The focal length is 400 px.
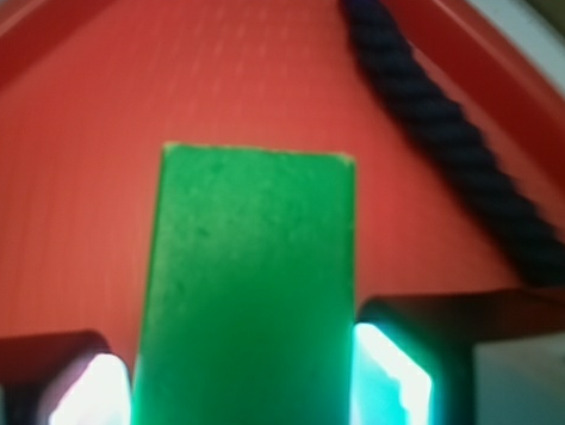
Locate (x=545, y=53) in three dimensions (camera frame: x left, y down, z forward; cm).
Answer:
(-11.3, -6.8, 17.0)

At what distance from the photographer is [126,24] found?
0.146 metres

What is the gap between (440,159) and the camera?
141mm

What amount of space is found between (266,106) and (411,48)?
0.055 meters

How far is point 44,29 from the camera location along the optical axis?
13.6 cm

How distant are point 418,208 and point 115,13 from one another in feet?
0.453

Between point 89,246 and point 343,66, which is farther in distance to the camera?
point 343,66

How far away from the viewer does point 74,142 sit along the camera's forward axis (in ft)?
0.446

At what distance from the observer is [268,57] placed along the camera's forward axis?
0.493ft

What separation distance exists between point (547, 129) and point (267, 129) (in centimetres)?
10.1

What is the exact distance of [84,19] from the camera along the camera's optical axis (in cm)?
14.4

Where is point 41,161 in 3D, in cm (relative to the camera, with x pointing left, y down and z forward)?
(8.7, -1.9, 13.3)

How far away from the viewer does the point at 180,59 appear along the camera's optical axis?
14.6cm

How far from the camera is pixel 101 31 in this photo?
0.145 metres

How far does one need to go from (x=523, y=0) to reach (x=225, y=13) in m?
0.130

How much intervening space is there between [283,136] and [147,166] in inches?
1.99

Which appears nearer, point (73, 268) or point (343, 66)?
point (73, 268)

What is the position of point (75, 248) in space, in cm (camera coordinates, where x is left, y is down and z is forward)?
(7.2, 1.3, 12.9)

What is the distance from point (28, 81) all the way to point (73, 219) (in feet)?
0.190

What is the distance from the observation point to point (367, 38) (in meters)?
0.142
